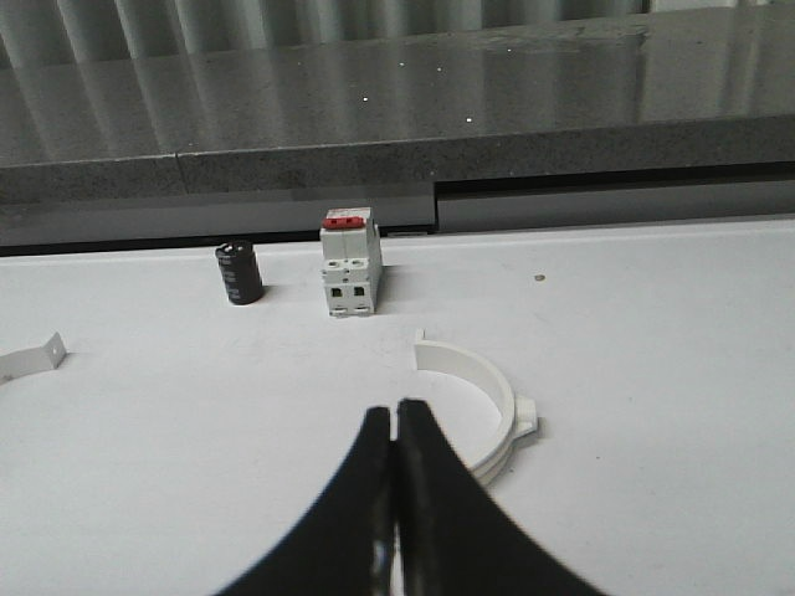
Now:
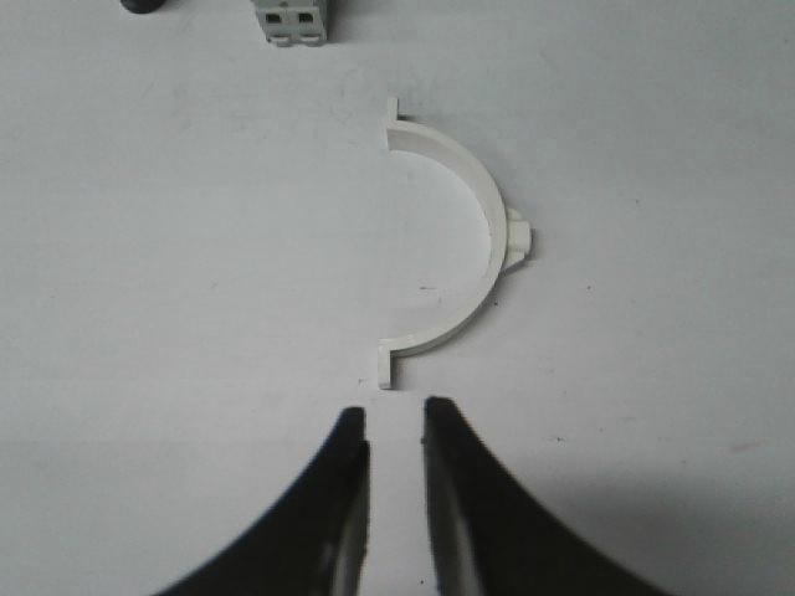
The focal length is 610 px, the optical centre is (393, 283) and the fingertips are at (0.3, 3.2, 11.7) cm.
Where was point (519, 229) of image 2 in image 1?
[525, 403]
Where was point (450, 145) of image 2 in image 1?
[465, 352]
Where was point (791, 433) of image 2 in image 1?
out of view
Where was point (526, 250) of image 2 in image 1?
[533, 422]
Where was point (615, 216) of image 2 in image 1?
[612, 409]
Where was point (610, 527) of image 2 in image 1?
out of view
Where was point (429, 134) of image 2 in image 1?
[448, 346]
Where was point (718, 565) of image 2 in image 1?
out of view
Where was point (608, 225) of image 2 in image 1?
[606, 415]
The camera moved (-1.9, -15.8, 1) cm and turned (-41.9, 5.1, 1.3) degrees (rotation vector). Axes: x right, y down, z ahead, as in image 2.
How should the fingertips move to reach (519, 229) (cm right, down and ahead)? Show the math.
Same point in image 1: (525, 403)
Lens distortion: small
With the camera's turn undone = (525, 403) rotated by (41.9, -5.1, -1.3) degrees = (478, -82)
Disparity in y = -82 - 229 = -311 px
Pixels from centre = -82 - 283 = -365 px
Depth = (focal length · move down - pixels from centre · move ahead) / disparity = (610 · (-15.8) - (-365) · 1) / (-311) = (-9638 - (-365)) / (-311) = -9273 / (-311) = 29.8 cm
Right of the camera = (x - centre x) · depth / focal length = (519 - 393) · 29.8 / 610 = 6.2 cm
Down from the camera = (y - centre y) · depth / focal length = (229 - 283) · 29.8 / 610 = -2.6 cm
Offset = (right, down, depth) - fingertips = (6.2, -2.6, 29.8) - (0.3, 3.2, 11.7) = (5.9, -5.8, 18.1) cm
Between the fingers? no
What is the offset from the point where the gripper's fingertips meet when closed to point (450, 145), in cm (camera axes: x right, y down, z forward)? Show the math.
Same point in image 1: (465, 352)
Lens distortion: small
With the camera's turn undone = (465, 352) rotated by (41.9, -5.1, -1.3) degrees = (413, -152)
Disparity in y = -152 - 145 = -297 px
Pixels from centre = -152 - 283 = -435 px
Depth = (focal length · move down - pixels from centre · move ahead) / disparity = (610 · (-15.8) - (-435) · 1) / (-297) = (-9638 - (-435)) / (-297) = -9203 / (-297) = 31.0 cm
Right of the camera = (x - centre x) · depth / focal length = (450 - 393) · 31.0 / 610 = 2.9 cm
Down from the camera = (y - centre y) · depth / focal length = (145 - 283) · 31.0 / 610 = -7.0 cm
Offset = (right, down, depth) - fingertips = (2.9, -7.0, 31.0) - (0.3, 3.2, 11.7) = (2.6, -10.2, 19.3) cm
Between the fingers? no
